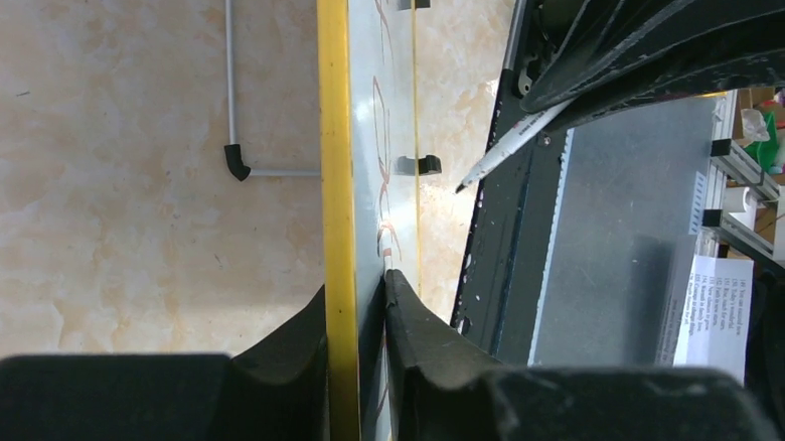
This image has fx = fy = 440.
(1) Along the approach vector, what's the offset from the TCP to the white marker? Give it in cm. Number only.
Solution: 9.9
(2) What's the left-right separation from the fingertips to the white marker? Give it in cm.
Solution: 8.4 to the right
